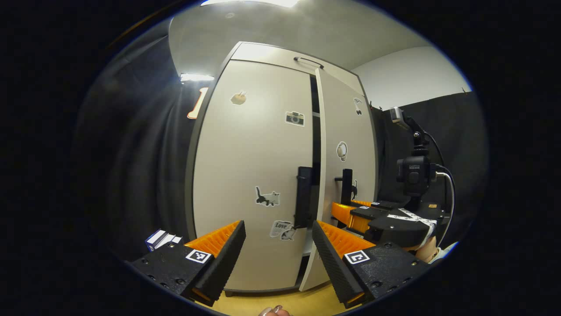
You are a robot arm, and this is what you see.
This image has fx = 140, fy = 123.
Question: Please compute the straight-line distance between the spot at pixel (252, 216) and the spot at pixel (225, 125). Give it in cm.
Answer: Approximately 21.8 centimeters

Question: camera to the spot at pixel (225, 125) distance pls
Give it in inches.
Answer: Approximately 10.4 inches

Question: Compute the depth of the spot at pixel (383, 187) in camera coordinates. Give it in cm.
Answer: Approximately 91.8 centimeters

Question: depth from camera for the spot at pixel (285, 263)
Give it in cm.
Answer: Approximately 26.5 centimeters

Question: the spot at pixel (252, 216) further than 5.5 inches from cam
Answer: Yes

